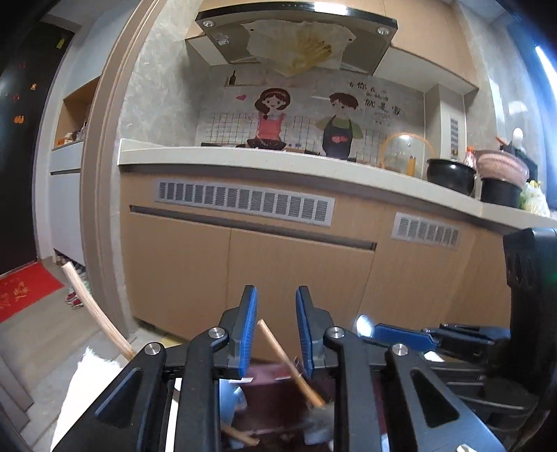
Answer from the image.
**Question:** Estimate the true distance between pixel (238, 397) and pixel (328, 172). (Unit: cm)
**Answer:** 53.4

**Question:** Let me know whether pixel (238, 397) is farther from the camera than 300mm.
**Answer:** no

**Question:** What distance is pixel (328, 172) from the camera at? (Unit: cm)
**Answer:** 54.2

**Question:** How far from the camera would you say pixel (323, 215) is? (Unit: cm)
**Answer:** 59.5

